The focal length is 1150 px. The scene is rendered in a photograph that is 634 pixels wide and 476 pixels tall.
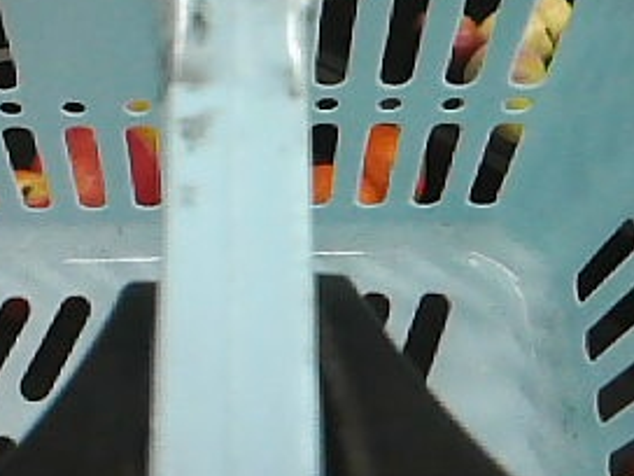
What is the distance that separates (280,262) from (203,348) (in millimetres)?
10

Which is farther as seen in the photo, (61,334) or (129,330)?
(61,334)

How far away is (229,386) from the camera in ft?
0.290

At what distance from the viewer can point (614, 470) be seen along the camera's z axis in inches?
12.46

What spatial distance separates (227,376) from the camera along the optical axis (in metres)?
0.089

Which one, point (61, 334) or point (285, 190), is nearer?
point (285, 190)

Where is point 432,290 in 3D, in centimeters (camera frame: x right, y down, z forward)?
(3.4, 1.5, 35.3)

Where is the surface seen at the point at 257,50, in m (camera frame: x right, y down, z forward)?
(-0.005, -0.017, 0.104)

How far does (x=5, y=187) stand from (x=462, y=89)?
13.1 centimetres

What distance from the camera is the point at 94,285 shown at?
1.138 feet

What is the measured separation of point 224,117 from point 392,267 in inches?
10.08

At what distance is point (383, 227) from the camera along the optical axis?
1.167 feet

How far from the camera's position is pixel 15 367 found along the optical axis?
33.7 cm

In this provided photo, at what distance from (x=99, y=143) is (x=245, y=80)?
212mm

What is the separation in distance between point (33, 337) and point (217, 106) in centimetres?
25.2

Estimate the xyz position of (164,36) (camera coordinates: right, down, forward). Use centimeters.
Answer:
(-1.4, -1.8, 10.4)

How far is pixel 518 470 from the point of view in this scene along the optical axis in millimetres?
333

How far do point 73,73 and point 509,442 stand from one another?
0.514 ft

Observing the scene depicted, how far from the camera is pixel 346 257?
356mm

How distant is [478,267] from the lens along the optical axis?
1.172ft
